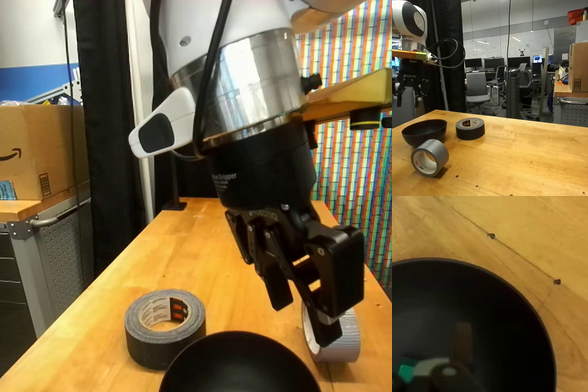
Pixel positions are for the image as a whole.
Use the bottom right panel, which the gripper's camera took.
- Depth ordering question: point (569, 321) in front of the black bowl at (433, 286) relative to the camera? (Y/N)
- N
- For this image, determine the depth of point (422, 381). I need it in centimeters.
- 13 cm
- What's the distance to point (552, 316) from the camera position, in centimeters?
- 35 cm
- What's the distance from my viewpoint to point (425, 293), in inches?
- 12 in
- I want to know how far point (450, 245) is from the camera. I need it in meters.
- 0.33 m
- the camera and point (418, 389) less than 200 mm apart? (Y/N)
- Y
